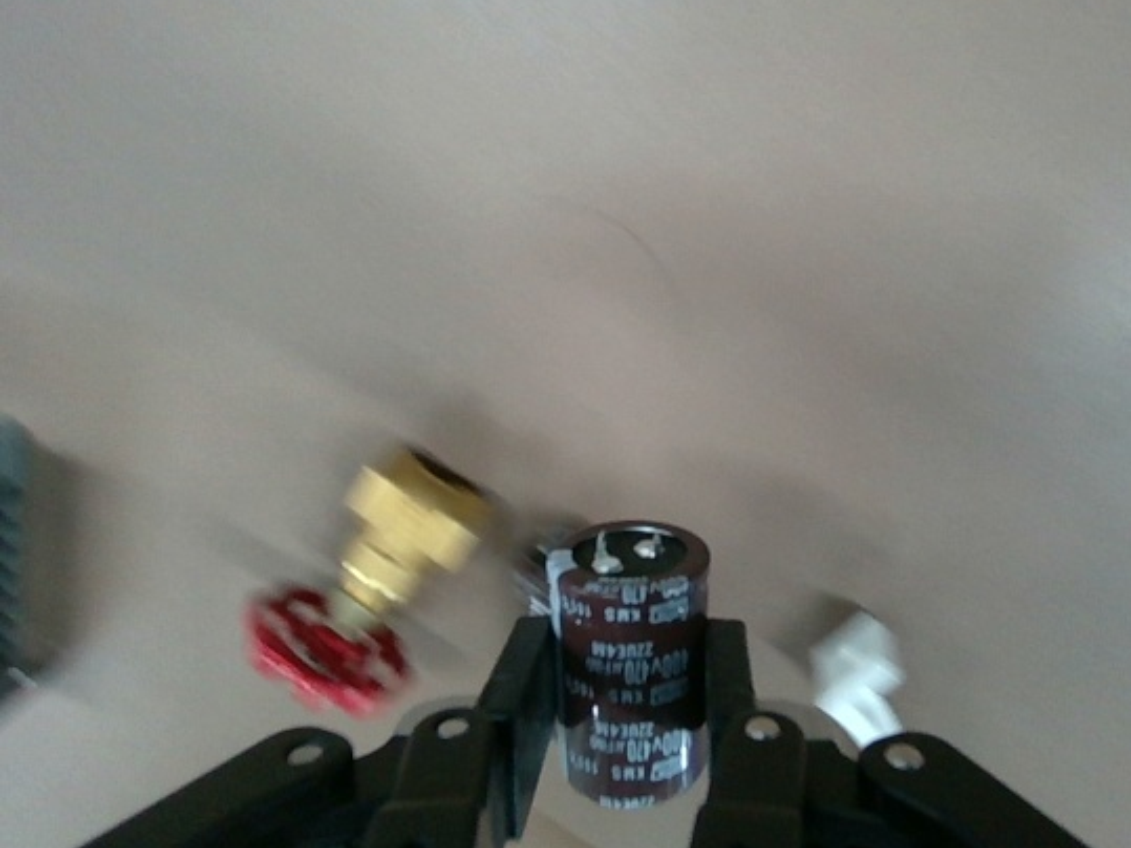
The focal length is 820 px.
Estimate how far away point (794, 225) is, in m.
0.228
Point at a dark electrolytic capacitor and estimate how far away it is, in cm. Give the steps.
Location: (630, 601)
Opposite edges: (628, 521), (628, 807)
Size in pixels = 807 - 521 = 286 px
Real size ≈ 5.2 cm
Depth = focal length × real size / size in pixels = 820 × 5.2 / 286 = 14.9 cm
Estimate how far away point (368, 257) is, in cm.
23.8
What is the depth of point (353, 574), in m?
0.240
